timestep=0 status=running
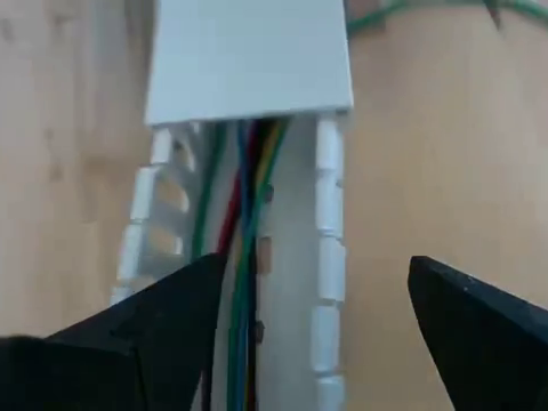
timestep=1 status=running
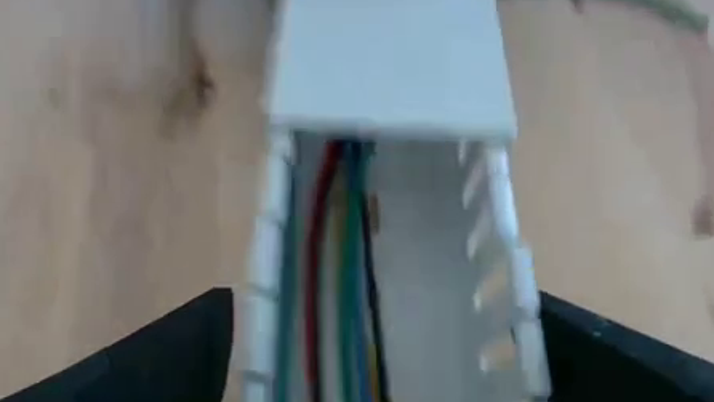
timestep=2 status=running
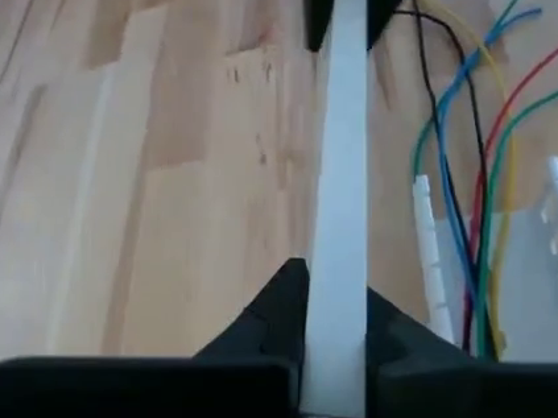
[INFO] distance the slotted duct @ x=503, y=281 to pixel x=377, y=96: 12.4 cm
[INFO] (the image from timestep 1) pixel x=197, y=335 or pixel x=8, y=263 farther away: pixel x=8, y=263
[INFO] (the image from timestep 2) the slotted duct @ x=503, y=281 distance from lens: 19.4 cm
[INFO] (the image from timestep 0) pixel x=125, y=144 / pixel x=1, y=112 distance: 5.7 cm
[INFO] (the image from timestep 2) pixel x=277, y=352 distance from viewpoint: 6.1 cm
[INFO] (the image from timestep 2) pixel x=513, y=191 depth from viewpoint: 20.9 cm
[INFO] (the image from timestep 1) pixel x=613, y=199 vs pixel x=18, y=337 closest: pixel x=18, y=337
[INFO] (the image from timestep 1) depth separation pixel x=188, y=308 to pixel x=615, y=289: 6.3 cm
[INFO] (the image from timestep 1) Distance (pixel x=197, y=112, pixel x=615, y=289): 14.1 cm
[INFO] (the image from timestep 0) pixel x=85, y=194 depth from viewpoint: 14.9 cm
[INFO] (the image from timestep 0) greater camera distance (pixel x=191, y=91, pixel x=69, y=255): pixel x=69, y=255
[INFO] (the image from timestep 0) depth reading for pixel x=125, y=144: 15.5 cm
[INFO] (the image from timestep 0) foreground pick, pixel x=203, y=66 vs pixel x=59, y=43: pixel x=203, y=66
